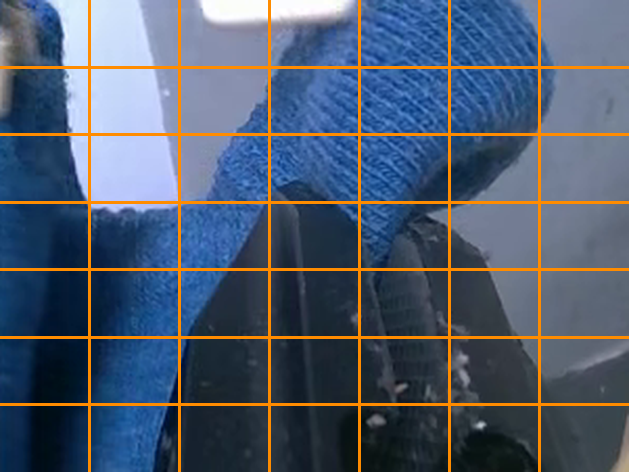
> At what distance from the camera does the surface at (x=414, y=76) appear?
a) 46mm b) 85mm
b
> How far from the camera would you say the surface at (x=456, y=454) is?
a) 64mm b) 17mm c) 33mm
a
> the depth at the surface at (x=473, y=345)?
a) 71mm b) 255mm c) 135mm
a
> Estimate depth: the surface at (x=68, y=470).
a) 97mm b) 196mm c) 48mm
a
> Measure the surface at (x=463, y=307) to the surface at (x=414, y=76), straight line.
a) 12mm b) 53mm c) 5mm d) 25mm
d
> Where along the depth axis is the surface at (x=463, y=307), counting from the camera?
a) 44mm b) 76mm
b
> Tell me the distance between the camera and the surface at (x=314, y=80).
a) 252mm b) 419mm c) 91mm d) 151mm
c
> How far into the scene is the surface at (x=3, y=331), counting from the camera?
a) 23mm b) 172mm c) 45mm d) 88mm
d
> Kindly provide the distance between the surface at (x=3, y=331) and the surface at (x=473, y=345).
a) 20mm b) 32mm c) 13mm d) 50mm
d
